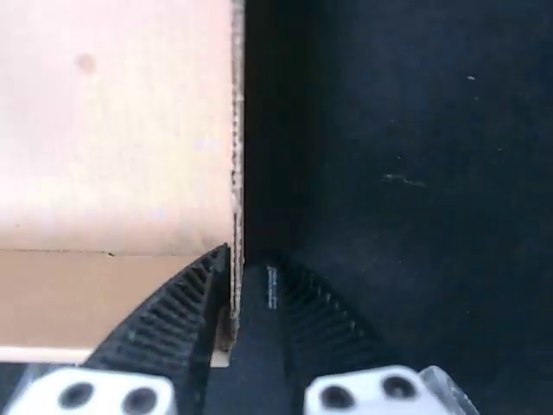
Checking: how far is the spot at pixel (154,141) from my camera right now? In cm, please. 12.7cm
Checking: how far is the spot at pixel (87,203) from my camera right now? In cm, please. 13.5cm
Checking: how far is the spot at pixel (431,262) from my camera right now? In cm, please. 14.5cm
Checking: how far is the spot at pixel (543,245) from my camera right now? In cm, please. 14.0cm
Checking: how far is the spot at pixel (74,134) from my camera right now? In cm, please. 12.7cm
